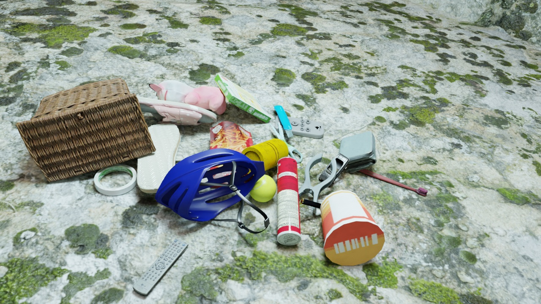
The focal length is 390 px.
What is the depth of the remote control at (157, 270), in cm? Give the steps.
Edges: (182, 241), (138, 293)
Physical size across the line of sight ≈ 13.2 cm
Size in pixels = sqrt((182 - 138)^2 + (293 - 241)^2) = 68 px
Depth = focal length * physical size / size in pixels = 390 * 13.2 / 68 = 75.7 cm
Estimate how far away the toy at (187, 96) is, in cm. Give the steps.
Edges: (148, 84), (226, 104)
Physical size across the line of sight ≈ 23.5 cm
Size in pixels = sqrt((226 - 148)^2 + (104 - 84)^2) = 81 px
Depth = focal length * physical size / size in pixels = 390 * 23.5 / 81 = 113.1 cm
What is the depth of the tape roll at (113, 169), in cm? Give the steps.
Edges: (93, 180), (136, 180)
Physical size across the line of sight ≈ 10.1 cm
Size in pixels = 136 - 93 = 43 px
Depth = focal length * physical size / size in pixels = 390 * 10.1 / 43 = 91.6 cm
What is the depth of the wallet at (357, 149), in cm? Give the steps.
Edges: (339, 152), (375, 142)
Physical size across the line of sight ≈ 10.5 cm
Size in pixels = sqrt((375 - 339)^2 + (152 - 142)^2) = 37 px
Depth = focal length * physical size / size in pixels = 390 * 10.5 / 37 = 110.7 cm
